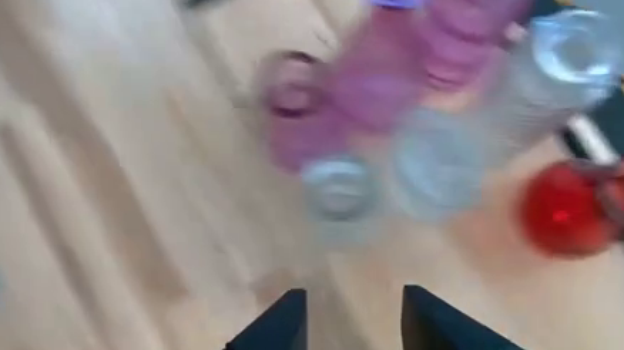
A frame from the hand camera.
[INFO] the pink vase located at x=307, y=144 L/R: left
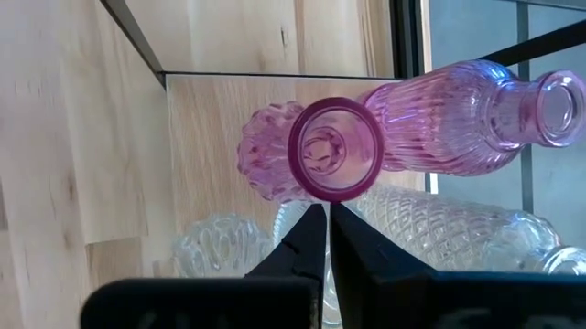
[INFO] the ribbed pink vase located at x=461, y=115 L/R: right
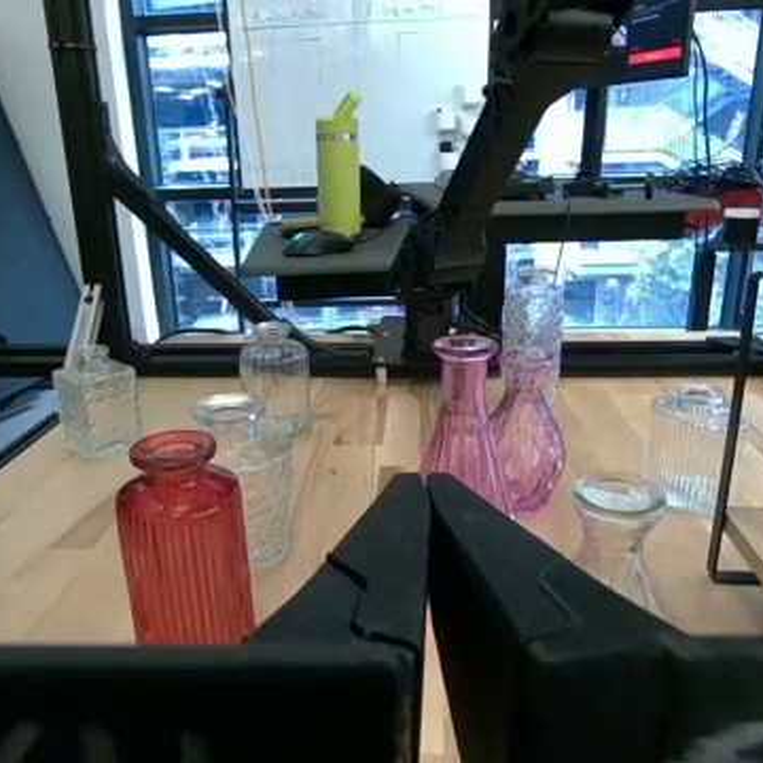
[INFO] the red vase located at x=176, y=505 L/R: left
